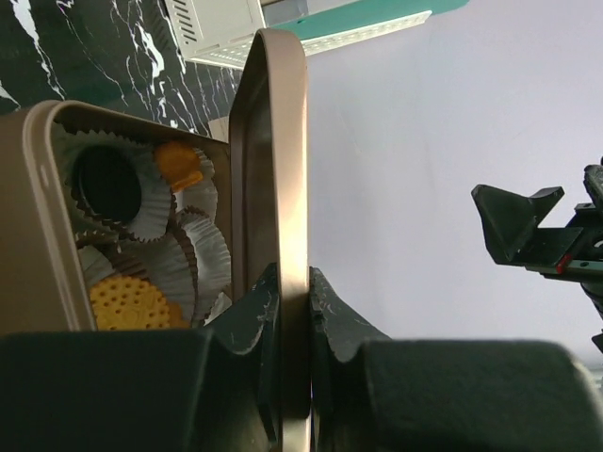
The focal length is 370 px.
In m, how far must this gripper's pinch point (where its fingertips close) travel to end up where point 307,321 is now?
0.039

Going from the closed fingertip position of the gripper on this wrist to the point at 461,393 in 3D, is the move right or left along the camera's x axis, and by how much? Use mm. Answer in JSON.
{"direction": "right", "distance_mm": 16}

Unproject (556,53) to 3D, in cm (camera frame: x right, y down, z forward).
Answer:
(37.4, -26.0, 53.6)

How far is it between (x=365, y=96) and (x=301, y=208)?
0.536m

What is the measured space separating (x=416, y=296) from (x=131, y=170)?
1.975 ft

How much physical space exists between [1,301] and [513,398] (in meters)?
0.159

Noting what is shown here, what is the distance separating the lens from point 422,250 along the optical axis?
673 mm

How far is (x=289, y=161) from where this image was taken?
0.107m

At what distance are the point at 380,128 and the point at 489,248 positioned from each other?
0.328 meters

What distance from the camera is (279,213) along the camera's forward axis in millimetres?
108

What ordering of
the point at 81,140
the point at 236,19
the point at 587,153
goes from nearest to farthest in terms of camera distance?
1. the point at 81,140
2. the point at 236,19
3. the point at 587,153

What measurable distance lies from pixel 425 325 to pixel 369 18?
558mm

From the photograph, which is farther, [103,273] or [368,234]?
[368,234]

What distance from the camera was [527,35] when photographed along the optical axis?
533 millimetres

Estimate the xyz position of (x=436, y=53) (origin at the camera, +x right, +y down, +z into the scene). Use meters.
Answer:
(0.205, -0.270, 0.557)

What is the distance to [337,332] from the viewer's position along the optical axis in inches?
3.27

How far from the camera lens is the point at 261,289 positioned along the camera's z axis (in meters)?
0.116

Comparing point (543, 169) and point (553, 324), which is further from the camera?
point (553, 324)

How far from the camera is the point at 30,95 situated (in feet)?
0.615

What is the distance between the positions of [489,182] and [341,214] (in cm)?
25.5

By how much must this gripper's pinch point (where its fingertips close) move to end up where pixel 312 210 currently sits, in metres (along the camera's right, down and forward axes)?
(0.019, -0.054, 0.524)

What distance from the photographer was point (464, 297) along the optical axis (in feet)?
2.276

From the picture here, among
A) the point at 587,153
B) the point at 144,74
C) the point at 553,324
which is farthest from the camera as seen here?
the point at 553,324

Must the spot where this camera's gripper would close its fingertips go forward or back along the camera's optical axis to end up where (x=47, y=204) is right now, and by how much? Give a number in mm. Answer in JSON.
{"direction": "back", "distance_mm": 25}

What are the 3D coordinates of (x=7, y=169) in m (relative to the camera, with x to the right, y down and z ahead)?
(-0.100, -0.020, 0.122)

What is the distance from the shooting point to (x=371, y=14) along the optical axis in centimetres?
40.3

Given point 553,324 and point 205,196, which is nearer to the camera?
point 205,196
